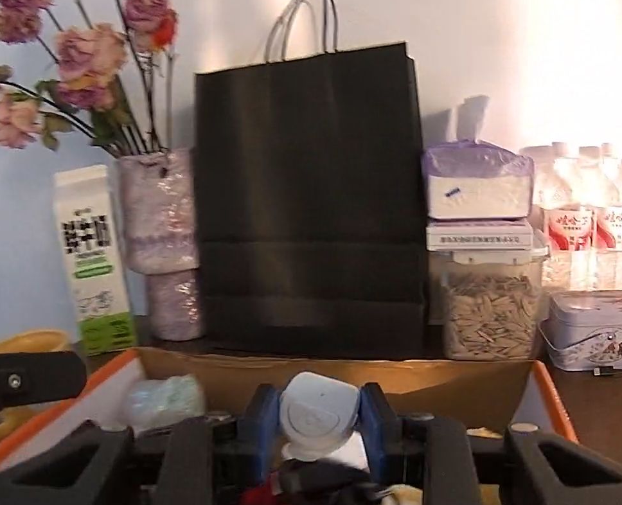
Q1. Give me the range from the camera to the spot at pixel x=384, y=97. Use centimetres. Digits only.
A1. 44.4

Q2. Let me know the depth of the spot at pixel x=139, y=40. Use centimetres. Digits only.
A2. 44.2

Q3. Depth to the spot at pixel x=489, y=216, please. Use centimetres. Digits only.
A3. 41.7

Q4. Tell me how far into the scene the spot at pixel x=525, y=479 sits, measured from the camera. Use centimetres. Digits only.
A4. 6.9

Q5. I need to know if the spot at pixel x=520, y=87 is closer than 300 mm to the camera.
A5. no

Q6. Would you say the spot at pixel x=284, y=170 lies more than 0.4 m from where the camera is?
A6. yes

